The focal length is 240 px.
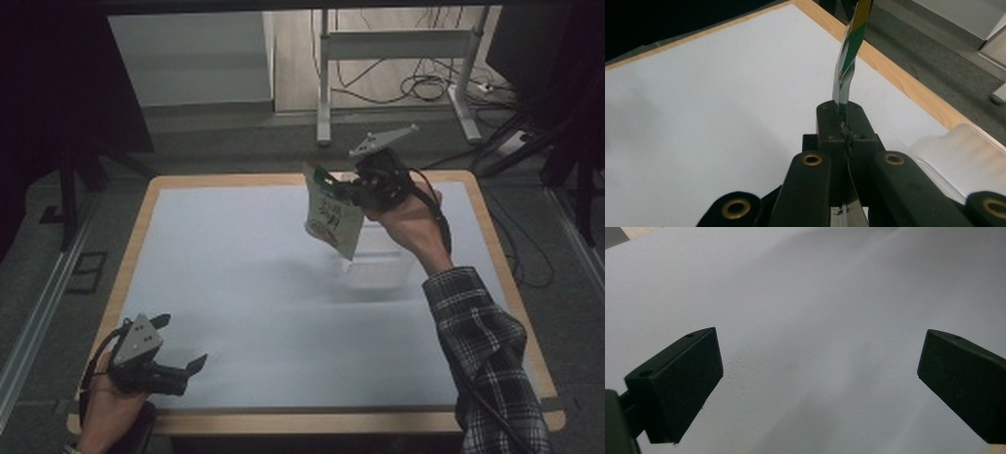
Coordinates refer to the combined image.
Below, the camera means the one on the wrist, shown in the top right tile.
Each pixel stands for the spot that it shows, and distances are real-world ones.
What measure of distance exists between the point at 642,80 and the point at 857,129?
0.429 meters

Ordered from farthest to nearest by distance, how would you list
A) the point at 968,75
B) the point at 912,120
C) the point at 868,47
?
the point at 968,75 > the point at 868,47 > the point at 912,120

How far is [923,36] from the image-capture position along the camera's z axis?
147.2cm

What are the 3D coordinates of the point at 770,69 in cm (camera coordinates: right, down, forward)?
(-6.0, -7.6, 41.8)

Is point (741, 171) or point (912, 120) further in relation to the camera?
point (912, 120)

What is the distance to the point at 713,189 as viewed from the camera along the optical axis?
30.2 cm

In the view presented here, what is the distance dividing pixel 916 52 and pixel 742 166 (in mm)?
1366

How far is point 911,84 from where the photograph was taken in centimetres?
42.7

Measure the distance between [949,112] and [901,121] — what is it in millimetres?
97

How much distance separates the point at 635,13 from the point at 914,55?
141.8cm

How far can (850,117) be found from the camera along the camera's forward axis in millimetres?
96

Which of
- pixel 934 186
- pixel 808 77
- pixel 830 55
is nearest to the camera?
pixel 934 186

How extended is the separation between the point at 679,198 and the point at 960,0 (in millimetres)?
1657

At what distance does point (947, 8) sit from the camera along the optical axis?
4.659 ft

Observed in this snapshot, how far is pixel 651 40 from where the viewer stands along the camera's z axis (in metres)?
1.199

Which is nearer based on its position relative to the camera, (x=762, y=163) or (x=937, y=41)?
(x=762, y=163)

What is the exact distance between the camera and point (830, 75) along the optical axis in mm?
412

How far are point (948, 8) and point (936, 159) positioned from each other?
1503 millimetres

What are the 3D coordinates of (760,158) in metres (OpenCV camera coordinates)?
(-0.059, 0.060, 0.325)

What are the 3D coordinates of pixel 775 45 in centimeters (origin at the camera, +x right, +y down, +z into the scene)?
(-5.5, -12.6, 45.2)

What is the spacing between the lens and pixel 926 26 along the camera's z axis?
1.529 m

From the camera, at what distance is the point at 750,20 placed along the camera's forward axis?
0.494 metres
